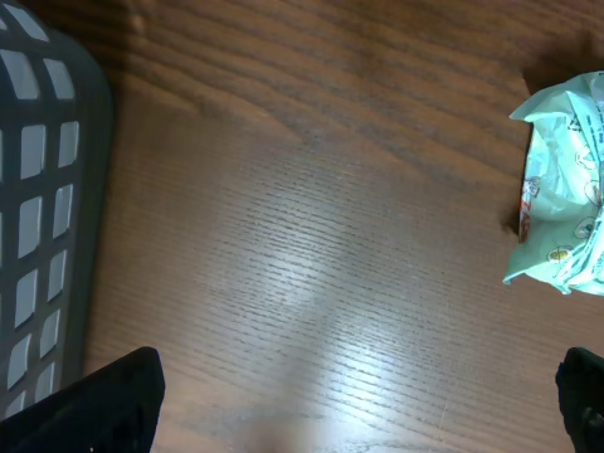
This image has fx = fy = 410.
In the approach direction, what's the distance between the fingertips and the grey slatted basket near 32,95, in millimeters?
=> About 95 mm along the axis.
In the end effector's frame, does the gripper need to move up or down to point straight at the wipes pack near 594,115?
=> It's up in the gripper's frame.
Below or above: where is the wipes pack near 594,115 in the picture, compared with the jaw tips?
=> The wipes pack near 594,115 appears above the jaw tips in the picture.
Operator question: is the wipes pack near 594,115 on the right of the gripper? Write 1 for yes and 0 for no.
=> 1
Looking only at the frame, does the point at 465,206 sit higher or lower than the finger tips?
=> In the frame, the point at 465,206 appears higher than the finger tips.
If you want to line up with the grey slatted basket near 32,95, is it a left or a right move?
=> For the grey slatted basket near 32,95, it's left.
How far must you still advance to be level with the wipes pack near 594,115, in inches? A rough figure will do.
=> 5 in from the fingertips.
